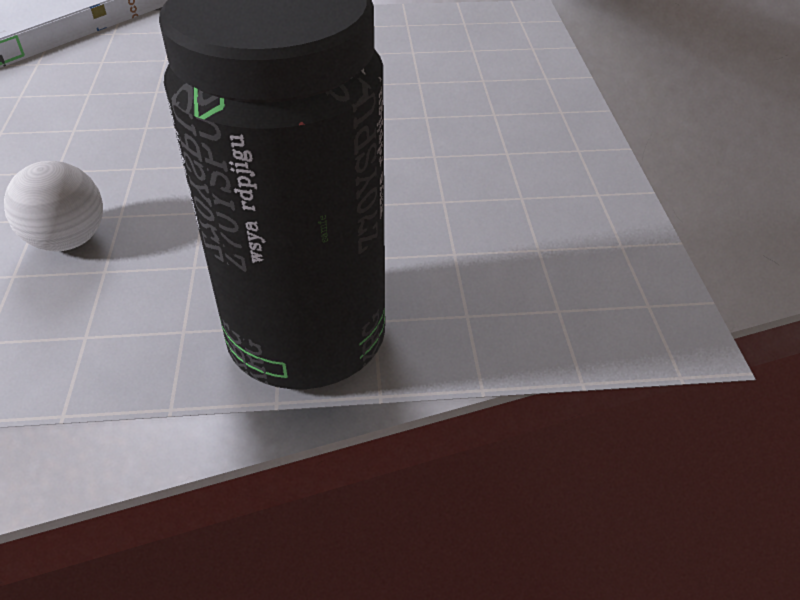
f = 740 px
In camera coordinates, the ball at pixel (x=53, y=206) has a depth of 30.9 centimetres.
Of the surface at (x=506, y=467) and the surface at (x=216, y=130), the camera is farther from the surface at (x=506, y=467).
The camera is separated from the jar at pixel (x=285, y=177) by 20.7 centimetres.
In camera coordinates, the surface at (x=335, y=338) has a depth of 26.0 centimetres.
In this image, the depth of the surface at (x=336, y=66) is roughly 19.4 centimetres.
